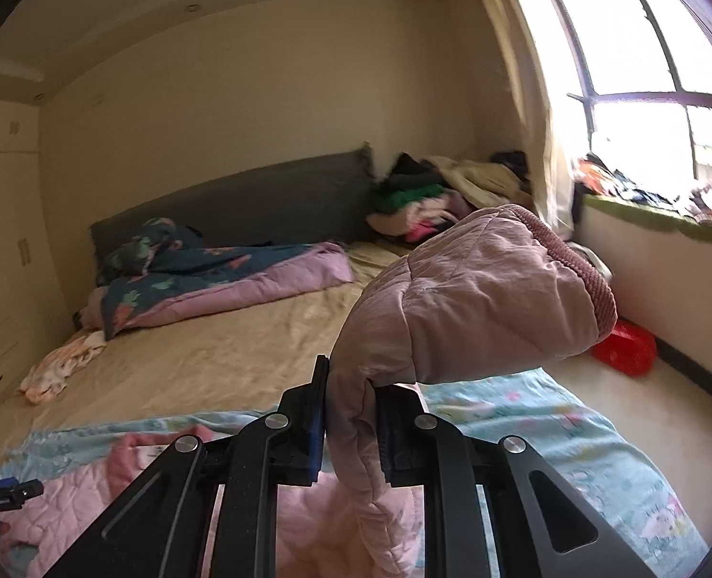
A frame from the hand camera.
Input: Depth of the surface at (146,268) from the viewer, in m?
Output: 1.196 m
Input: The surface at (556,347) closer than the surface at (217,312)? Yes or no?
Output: yes
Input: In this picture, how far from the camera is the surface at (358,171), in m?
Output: 1.814 m
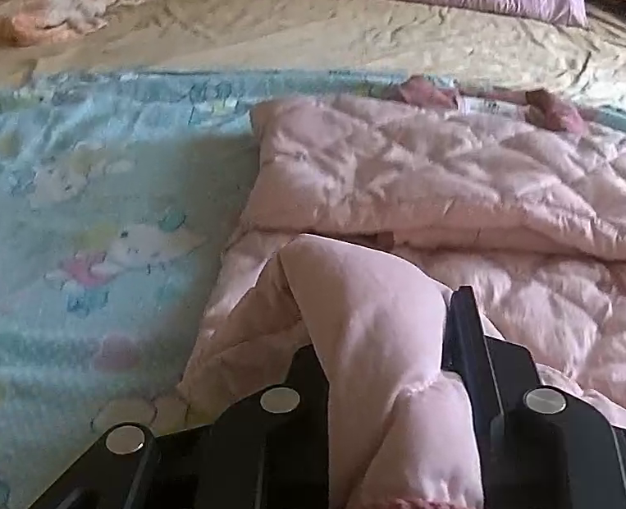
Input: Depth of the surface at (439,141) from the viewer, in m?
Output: 0.398 m
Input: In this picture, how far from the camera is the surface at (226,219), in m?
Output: 0.408 m
